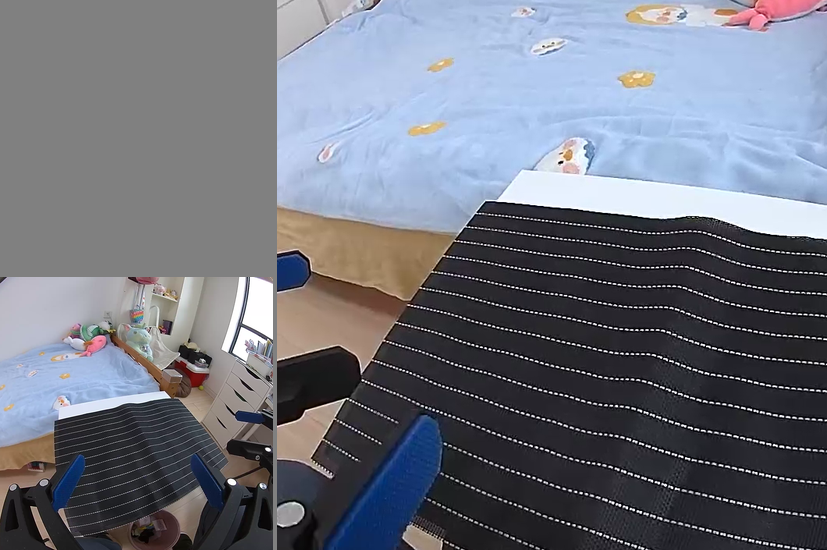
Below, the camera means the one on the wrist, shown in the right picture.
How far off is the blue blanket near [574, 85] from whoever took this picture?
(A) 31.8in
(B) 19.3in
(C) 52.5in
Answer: A
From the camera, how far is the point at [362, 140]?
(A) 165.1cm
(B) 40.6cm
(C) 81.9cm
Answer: C
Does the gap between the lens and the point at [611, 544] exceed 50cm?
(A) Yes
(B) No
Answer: B
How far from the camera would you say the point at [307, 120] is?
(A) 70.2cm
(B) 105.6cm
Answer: B
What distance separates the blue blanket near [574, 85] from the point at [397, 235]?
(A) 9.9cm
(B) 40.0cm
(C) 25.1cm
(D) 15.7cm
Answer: B
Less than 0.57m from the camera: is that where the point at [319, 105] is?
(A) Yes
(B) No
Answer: B
